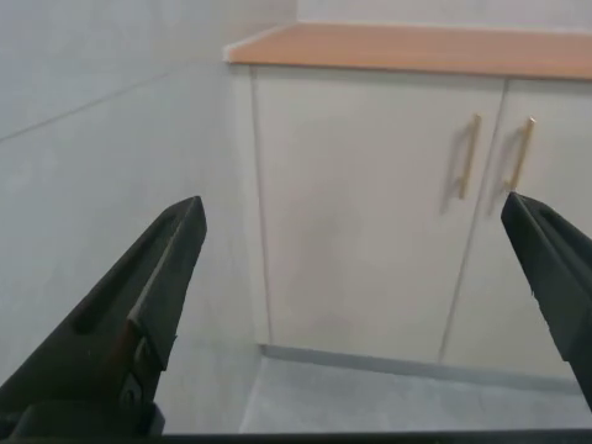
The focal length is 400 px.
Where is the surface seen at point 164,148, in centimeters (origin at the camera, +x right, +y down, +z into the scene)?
(-15.9, -8.9, 50.2)

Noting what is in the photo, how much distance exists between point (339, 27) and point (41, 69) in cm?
83.1

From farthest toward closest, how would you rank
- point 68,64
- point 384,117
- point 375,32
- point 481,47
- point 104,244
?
point 375,32 → point 481,47 → point 384,117 → point 104,244 → point 68,64

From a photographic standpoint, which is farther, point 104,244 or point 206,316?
point 206,316

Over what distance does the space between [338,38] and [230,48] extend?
255 mm

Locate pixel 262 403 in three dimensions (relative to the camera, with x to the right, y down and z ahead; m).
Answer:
(-0.085, 0.453, 1.005)

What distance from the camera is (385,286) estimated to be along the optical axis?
850mm

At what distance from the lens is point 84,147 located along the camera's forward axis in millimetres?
384

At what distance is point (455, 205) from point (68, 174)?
605 millimetres

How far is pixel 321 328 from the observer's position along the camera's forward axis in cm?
95.2

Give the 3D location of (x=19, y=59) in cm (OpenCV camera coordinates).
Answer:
(-20.4, -12.0, 31.3)

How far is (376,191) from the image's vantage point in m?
0.738

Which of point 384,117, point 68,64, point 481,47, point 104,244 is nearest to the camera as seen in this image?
point 68,64

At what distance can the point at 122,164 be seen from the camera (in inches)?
17.15

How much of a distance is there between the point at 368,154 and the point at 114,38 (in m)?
0.429

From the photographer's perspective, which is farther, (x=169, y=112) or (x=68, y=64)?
(x=169, y=112)

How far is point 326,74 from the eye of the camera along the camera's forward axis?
648 millimetres

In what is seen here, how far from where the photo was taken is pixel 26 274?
1.111 feet

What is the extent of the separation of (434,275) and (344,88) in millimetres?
418

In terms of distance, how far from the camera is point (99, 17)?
1.255ft

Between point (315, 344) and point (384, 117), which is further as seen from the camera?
point (315, 344)

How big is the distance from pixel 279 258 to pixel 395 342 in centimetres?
34.3

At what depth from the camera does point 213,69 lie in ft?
1.963
